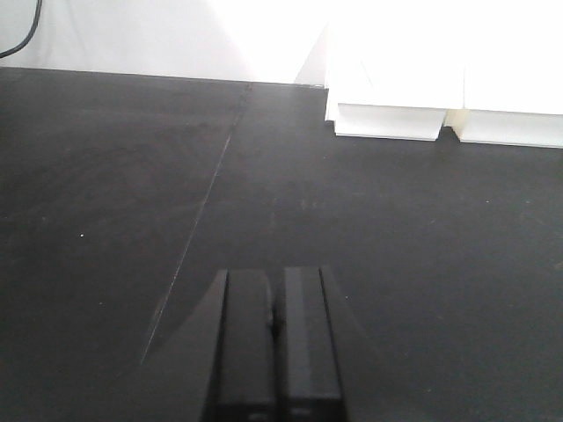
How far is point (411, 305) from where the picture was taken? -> That's 32.3 cm.
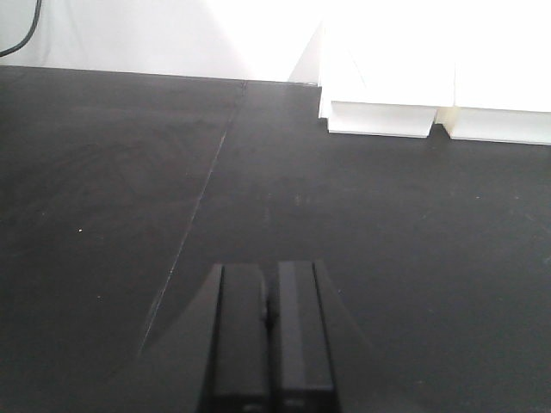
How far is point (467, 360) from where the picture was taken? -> That's 27.8 cm.
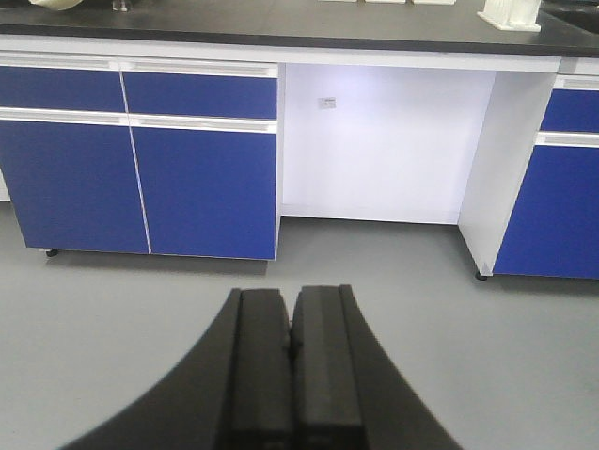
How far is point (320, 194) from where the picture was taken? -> That's 168.9 cm.
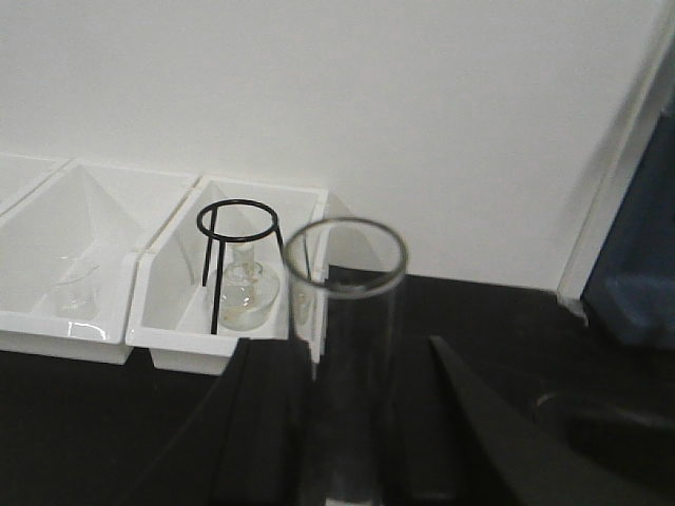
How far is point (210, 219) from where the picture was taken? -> That's 55.7 cm.
